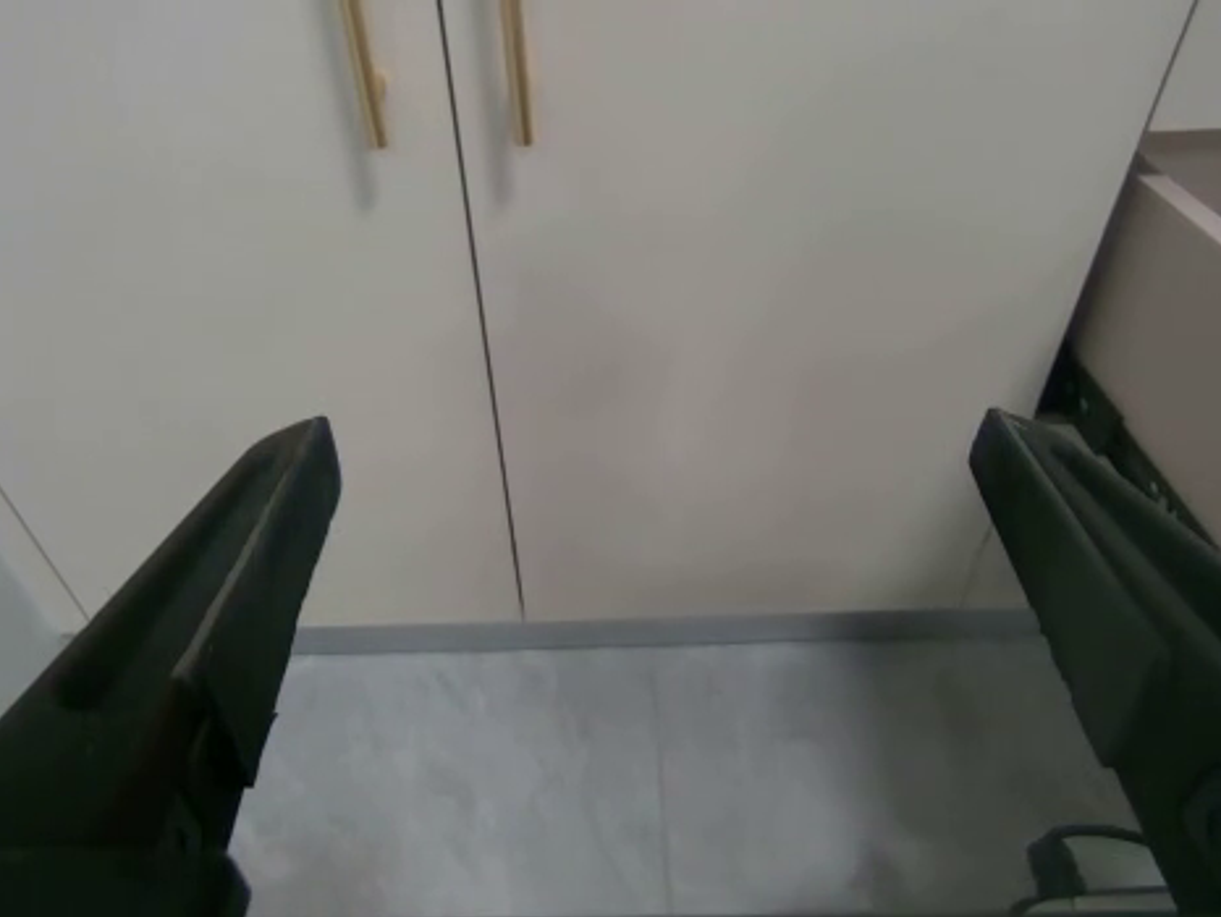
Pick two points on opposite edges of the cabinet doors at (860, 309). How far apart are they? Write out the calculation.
Actual span: about 38.5 cm
Edges: (491, 309), (1070, 309)
Span in the image = 1070 - 491 = 579 px
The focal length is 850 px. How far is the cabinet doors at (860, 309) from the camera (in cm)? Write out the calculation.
Depth = focal length * actual span / span in the image = 850 * 38.5 / 579 = 56.5 cm
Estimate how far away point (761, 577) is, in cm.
74.0
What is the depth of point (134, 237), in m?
0.51
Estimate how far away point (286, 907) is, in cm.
69.4
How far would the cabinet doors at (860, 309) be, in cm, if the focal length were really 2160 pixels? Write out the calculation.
Depth = focal length * actual span / span in the image = 2160 * 38.5 / 579 = 143.6 cm
